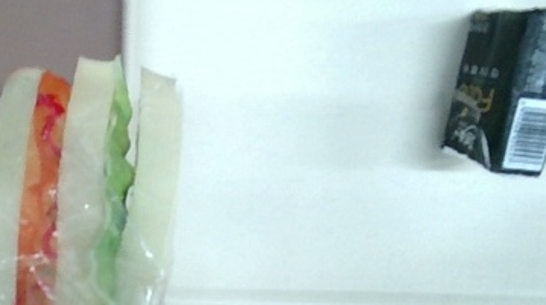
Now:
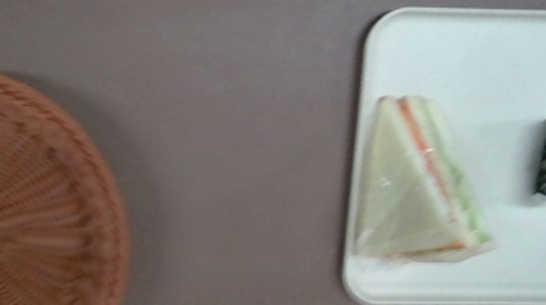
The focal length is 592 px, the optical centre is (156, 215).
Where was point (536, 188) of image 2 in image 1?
[444, 139]
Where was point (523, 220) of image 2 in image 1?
[420, 194]
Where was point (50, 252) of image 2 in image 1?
out of view
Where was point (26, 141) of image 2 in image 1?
out of view
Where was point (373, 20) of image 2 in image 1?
out of view
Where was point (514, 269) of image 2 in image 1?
[407, 272]
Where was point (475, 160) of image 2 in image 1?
[341, 86]
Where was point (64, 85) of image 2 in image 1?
out of view
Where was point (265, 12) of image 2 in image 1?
out of view
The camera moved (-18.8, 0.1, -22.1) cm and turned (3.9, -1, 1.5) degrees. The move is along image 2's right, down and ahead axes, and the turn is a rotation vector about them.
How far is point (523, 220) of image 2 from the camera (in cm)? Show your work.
Match in image 1: (420, 194)
Lens distortion: small
Corrected for the turn = (420, 194) rotated by (-3.9, 1, -1.5) degrees = (432, 227)
Shift in x = 432 - 523 = -91 px
Pixels from centre = 432 - 156 = 276 px
Depth = (focal length * move right - pixels from centre * move ahead) / shift = (592 * (-18.8) - 276 * (-22.1)) / (-91) = (-11129.6 - (-6099.6)) / (-91) = -5030 / (-91) = 55.3 cm
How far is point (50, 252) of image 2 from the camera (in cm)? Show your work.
Match in image 1: out of view, so can't triangulate
Depth by eye ~ 53.5 cm
